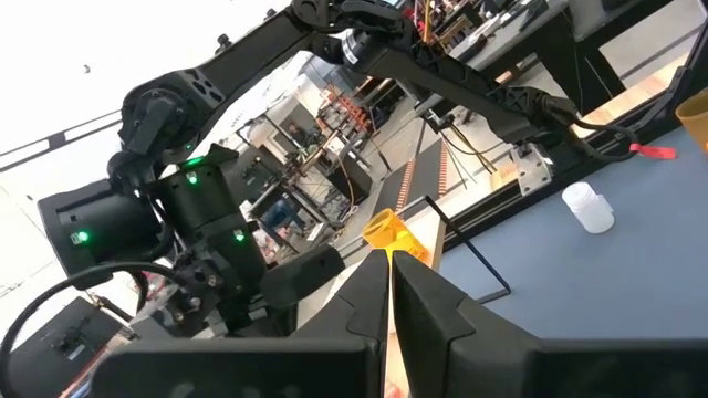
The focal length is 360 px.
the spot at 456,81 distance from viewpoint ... 0.448 meters.
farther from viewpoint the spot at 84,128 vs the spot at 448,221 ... The spot at 84,128.
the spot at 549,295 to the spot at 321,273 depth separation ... 0.154 meters.
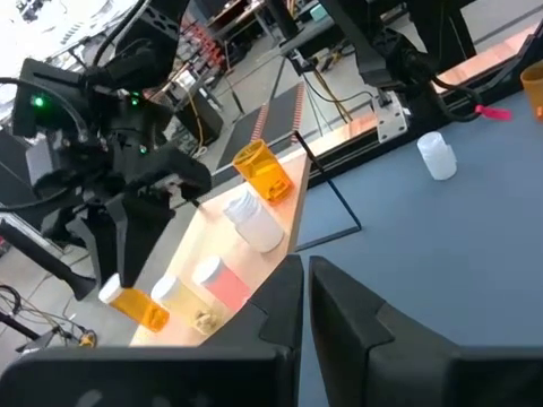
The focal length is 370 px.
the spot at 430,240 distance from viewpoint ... 0.439 meters.
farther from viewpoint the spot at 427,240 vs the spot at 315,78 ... The spot at 315,78.
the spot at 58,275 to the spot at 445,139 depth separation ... 2.740 meters.
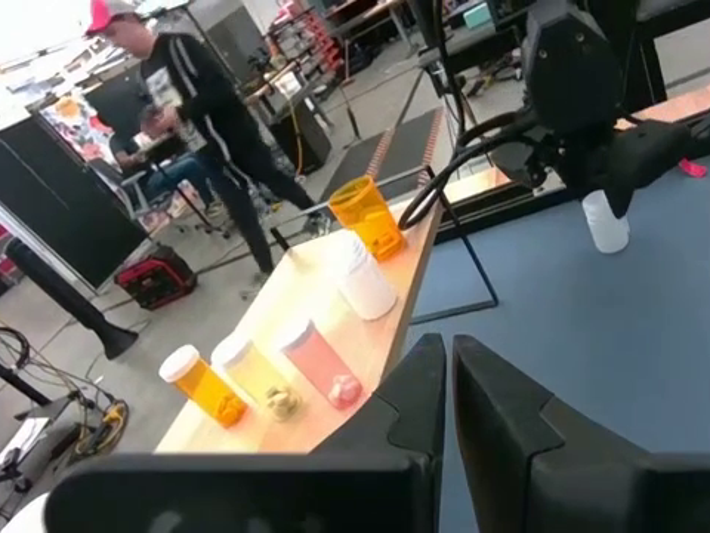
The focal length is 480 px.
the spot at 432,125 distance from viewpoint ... 3.553 meters.
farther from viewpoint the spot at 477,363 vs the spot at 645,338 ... The spot at 645,338.
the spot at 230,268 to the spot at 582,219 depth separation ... 3.006 meters.
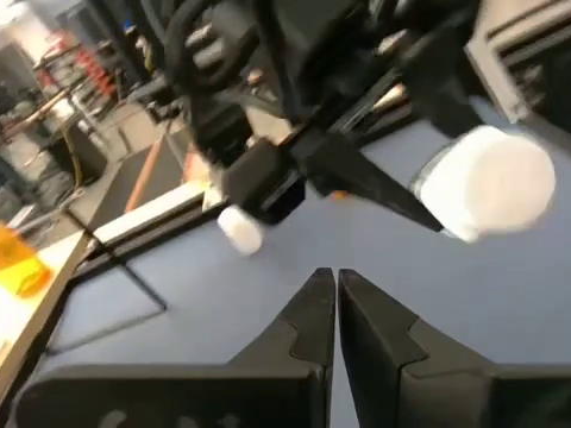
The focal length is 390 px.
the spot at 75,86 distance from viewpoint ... 4.009 meters.
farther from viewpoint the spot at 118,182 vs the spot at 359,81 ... The spot at 118,182.
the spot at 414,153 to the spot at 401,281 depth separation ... 0.143 meters.
